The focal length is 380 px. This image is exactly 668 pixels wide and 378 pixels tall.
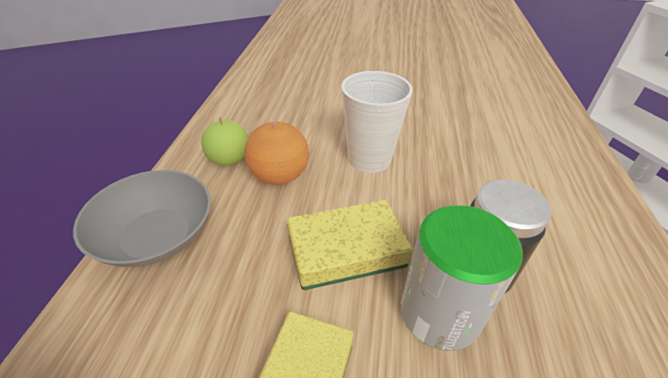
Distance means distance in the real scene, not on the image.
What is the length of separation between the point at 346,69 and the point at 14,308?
1.43 meters

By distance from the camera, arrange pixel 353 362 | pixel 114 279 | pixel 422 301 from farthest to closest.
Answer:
pixel 114 279 > pixel 353 362 > pixel 422 301

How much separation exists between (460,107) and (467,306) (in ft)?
1.41

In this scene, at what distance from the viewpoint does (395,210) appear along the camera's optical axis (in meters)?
0.45

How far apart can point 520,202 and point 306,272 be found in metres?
0.20

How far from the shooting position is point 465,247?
0.27m

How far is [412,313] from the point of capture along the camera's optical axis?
31.8 cm

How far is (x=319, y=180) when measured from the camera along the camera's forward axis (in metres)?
0.49

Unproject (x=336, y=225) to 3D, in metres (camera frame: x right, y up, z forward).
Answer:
(0.003, -0.038, 0.388)

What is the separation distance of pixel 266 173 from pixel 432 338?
24.9cm

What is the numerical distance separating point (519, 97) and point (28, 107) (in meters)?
2.72

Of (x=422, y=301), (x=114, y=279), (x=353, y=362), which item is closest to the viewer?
(x=422, y=301)

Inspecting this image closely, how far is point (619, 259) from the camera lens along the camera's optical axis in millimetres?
401

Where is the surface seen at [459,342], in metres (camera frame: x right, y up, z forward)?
(0.103, -0.127, 0.311)

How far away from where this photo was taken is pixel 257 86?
66.9 centimetres

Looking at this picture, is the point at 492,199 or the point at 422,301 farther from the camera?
the point at 492,199

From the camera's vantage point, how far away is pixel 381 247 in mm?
369

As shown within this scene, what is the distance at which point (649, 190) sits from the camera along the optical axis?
1.25 metres

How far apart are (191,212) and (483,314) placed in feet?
1.04

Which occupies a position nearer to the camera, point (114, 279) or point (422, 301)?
point (422, 301)

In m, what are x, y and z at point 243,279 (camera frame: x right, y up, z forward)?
(-0.091, -0.090, 0.375)

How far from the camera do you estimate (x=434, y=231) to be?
0.28 m

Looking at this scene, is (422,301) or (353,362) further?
(353,362)
